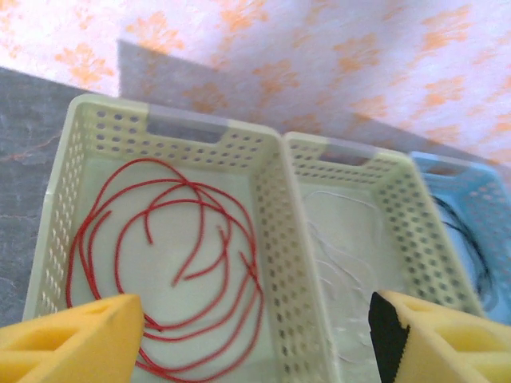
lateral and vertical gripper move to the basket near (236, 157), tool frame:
2.3 centimeters left; 5.3 centimeters down
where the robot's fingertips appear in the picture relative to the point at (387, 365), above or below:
above
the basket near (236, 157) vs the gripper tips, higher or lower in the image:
higher
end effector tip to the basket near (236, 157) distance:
28.9 centimeters
